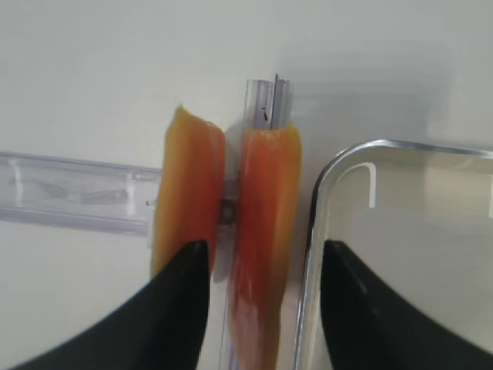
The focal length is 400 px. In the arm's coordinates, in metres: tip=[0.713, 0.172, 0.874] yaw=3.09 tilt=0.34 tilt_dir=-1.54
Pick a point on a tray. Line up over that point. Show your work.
Tray: at (310, 256)
Where the gripper would land: (265, 257)
Gap right in the picture ~ 0.021 m
Gap up in the picture ~ -0.020 m
Picture right, in the arm's axes = (cos(yaw), sin(yaw)) = (cos(3.09), sin(3.09)) = (-0.999, 0.052)
Picture up, in the arm's axes = (-sin(yaw), cos(yaw)) = (-0.052, -0.999)
Move = gap right * picture right + gap up * picture up = 0.021 * (-0.999, 0.052) + (-0.020) * (-0.052, -0.999) = (-0.020, 0.021) m
Goal = tip + move = (0.713, 0.172) + (-0.020, 0.021) = (0.693, 0.193) m
Distance to move = sqrt((-0.020)**2 + 0.021**2) = 0.029 m
Lined up already (within 0.02 m)? 0.029 >= 0.02, so no
